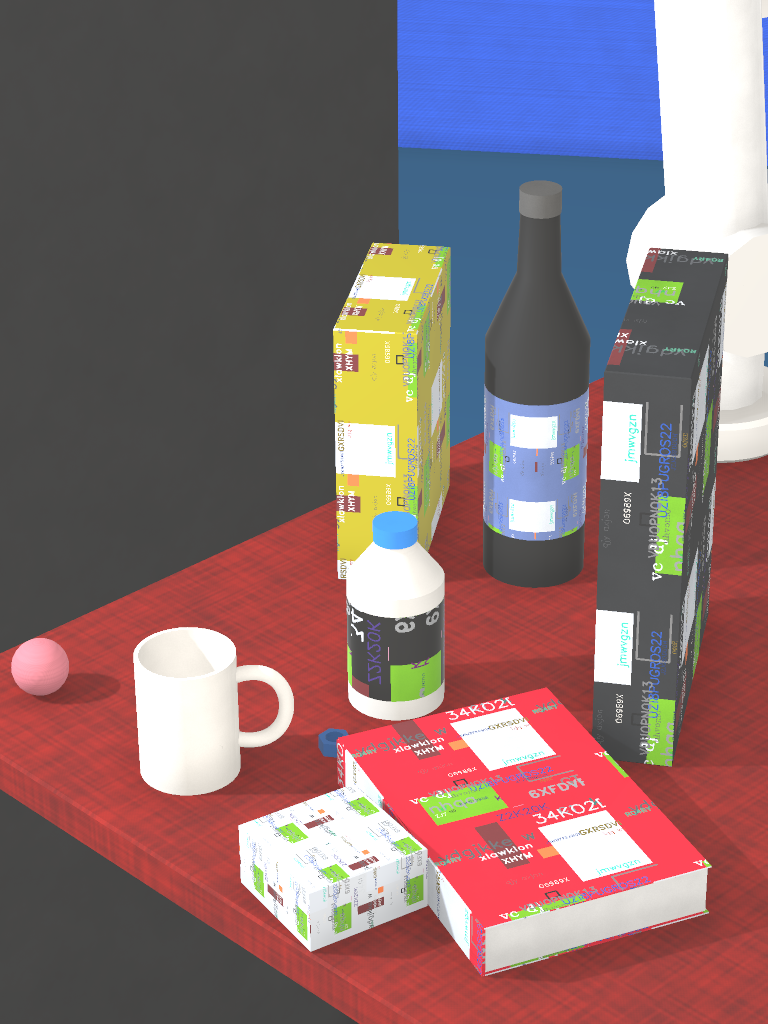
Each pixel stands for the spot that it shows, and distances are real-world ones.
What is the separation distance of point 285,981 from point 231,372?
72.2 centimetres

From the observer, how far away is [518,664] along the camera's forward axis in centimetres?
188.6

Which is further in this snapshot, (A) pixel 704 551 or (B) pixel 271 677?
(A) pixel 704 551

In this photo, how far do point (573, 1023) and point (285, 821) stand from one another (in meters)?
0.225

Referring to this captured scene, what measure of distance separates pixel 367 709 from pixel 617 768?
203mm

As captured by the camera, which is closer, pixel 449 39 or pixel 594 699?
pixel 594 699

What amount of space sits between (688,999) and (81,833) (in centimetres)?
42.6

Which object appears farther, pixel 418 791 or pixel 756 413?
pixel 756 413

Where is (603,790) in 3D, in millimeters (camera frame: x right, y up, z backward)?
(138, -176, -1683)

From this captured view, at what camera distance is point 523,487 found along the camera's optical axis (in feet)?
6.376

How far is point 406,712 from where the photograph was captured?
182.0 cm

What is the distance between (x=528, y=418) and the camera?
191.6 centimetres

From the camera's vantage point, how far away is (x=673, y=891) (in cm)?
161.0

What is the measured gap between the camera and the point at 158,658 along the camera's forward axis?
69.34 inches

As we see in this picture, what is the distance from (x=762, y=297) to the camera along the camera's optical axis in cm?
210.6

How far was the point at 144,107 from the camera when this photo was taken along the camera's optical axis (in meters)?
2.261

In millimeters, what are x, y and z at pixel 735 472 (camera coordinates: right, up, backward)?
(282, 32, -2143)
